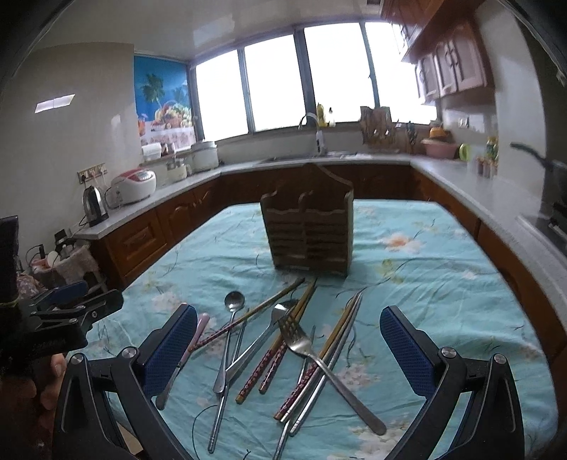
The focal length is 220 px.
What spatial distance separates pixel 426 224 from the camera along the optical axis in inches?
17.28

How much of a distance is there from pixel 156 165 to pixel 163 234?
0.771m

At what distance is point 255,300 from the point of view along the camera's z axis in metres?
0.305

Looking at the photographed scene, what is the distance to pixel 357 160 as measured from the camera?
1191 millimetres

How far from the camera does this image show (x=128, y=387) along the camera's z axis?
0.140 ft

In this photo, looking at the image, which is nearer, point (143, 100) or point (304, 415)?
point (304, 415)

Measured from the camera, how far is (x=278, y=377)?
7.54 inches

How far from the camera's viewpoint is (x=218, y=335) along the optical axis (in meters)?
0.247

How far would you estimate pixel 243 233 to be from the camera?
0.521m

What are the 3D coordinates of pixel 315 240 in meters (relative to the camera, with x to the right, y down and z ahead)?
(0.041, -0.001, 0.323)

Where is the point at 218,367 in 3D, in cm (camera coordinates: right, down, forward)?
(-7.8, 14.1, 20.6)

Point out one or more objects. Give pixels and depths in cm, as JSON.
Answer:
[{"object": "steel fork", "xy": [318, 364], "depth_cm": 19.5}]

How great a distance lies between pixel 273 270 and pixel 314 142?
1.584m

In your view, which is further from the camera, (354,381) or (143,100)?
(143,100)

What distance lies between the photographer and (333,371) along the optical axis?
189 mm

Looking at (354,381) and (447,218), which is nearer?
(354,381)

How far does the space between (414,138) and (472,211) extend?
3.868 feet

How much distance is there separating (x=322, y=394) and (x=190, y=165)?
6.341ft
